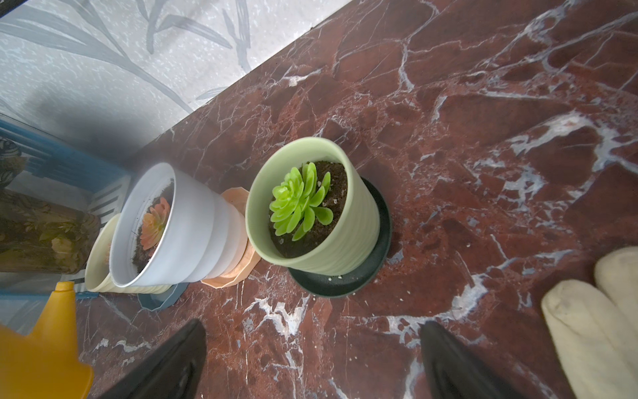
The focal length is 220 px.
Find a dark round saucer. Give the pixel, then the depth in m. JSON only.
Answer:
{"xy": [344, 281], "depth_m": 0.232}

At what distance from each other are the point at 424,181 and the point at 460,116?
0.073 metres

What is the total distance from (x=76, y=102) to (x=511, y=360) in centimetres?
89.0

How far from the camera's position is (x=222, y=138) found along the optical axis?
0.450 metres

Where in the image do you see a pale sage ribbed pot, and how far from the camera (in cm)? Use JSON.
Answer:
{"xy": [348, 235], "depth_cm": 16.4}

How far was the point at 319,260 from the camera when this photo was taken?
16.6 cm

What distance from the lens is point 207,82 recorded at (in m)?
0.533

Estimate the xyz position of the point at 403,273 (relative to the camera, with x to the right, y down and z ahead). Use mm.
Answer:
(86, 63, 210)

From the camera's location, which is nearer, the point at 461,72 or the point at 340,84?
the point at 461,72

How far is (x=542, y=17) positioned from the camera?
0.222 m

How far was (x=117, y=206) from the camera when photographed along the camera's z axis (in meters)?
0.569

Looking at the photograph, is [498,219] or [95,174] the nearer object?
[498,219]

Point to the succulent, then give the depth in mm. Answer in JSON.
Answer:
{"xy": [299, 200], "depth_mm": 188}

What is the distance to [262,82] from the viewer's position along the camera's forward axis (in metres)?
0.442

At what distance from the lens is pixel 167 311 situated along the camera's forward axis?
363 mm

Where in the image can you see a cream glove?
[593,321]

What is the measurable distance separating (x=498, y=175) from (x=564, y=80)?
9.5 cm

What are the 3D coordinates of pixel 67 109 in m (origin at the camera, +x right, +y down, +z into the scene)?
(-0.618, -0.216, 0.568)

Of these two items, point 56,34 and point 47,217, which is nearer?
point 56,34

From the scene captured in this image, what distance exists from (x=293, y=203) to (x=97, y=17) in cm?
54.4

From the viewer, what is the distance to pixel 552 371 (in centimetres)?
14.7
